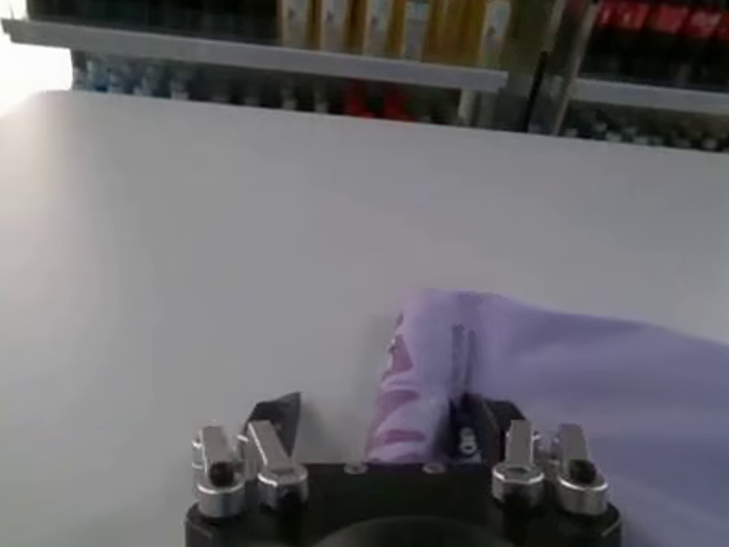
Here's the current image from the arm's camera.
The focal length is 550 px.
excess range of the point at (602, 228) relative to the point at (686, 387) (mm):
141
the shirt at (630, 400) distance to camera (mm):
265
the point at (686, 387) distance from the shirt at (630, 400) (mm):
33
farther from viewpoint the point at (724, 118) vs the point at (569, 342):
point at (724, 118)
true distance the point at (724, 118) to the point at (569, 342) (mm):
1386
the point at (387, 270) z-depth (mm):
335
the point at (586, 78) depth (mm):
1046
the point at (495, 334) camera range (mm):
289
